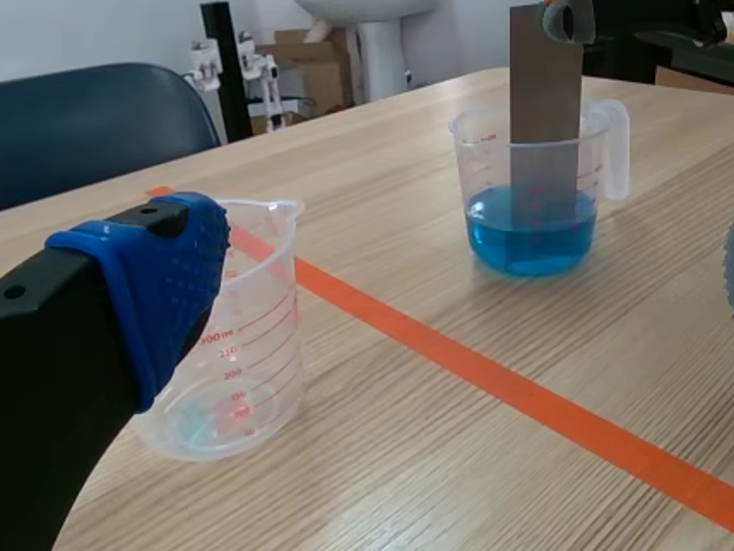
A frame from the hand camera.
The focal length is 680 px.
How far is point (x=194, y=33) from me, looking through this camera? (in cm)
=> It's 240.3 centimetres away.
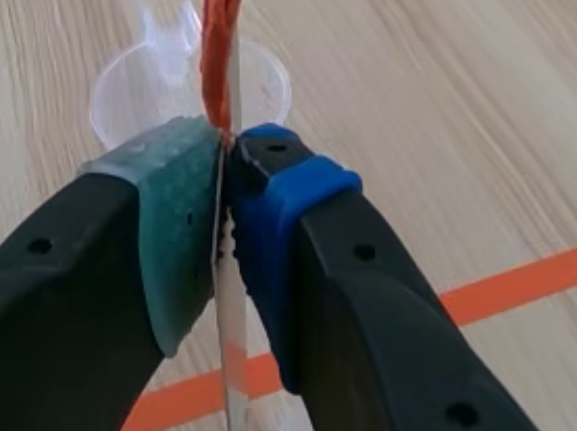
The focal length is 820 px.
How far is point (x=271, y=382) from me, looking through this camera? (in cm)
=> It's 39.2 centimetres away.
